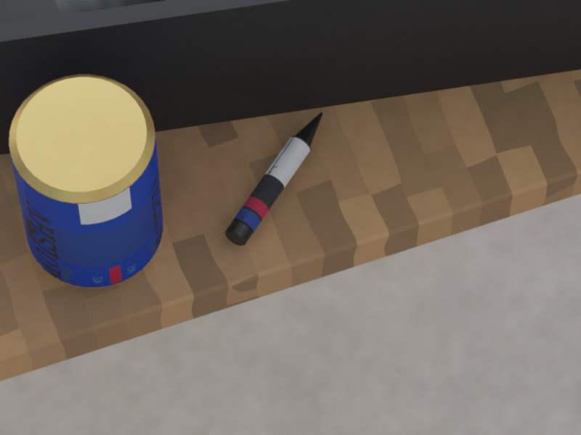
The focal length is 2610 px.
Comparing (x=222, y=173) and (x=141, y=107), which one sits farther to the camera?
(x=222, y=173)

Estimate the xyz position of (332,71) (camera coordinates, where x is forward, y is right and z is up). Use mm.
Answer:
(1417, 23, 79)

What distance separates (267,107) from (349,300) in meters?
1.002

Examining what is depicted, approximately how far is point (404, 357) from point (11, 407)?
1.189 ft

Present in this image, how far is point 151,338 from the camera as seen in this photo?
2414 mm

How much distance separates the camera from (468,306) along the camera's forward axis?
2.430 m

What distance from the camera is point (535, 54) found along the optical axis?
143.9 cm

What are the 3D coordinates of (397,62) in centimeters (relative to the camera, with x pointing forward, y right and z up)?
(142.1, 5.8, 8.4)

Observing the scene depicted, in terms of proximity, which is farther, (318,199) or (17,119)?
(318,199)

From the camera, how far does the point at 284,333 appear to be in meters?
2.416

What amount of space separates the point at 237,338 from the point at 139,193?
43.07 inches

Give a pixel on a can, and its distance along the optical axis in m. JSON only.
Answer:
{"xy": [88, 180], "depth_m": 1.307}

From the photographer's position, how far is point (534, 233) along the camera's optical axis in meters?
2.463

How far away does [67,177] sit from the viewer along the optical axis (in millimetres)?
1308

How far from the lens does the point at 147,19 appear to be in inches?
52.65

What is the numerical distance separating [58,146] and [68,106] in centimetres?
2.3

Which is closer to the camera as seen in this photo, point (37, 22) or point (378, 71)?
point (37, 22)

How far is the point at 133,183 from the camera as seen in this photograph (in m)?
1.312
